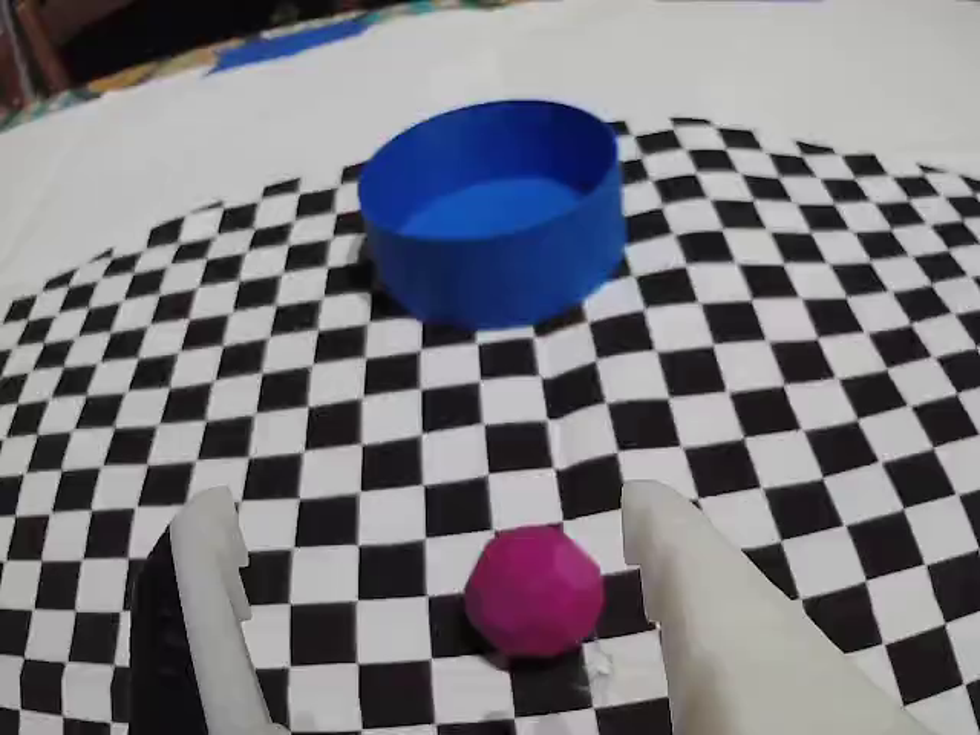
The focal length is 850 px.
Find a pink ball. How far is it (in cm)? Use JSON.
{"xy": [532, 590], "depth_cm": 18.7}
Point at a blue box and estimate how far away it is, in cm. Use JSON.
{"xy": [493, 209], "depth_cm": 35.4}
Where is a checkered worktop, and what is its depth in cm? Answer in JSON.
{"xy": [795, 336], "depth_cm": 28.6}
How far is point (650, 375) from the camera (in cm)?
27.3
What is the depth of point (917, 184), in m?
0.35
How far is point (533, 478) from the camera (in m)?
0.25
